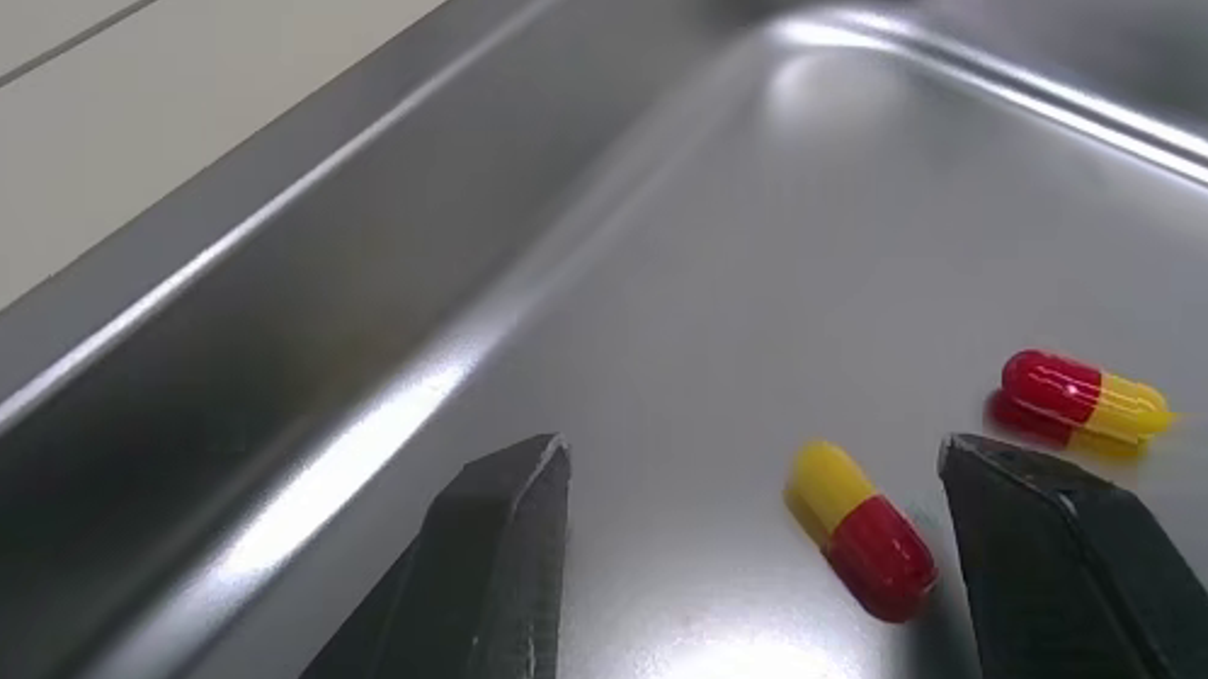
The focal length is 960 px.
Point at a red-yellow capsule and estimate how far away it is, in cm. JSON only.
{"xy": [869, 541], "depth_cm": 10.3}
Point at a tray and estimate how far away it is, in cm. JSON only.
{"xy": [835, 120], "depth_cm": 14.7}
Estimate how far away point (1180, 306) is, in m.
0.130
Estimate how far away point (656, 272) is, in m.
0.127
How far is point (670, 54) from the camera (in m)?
0.135
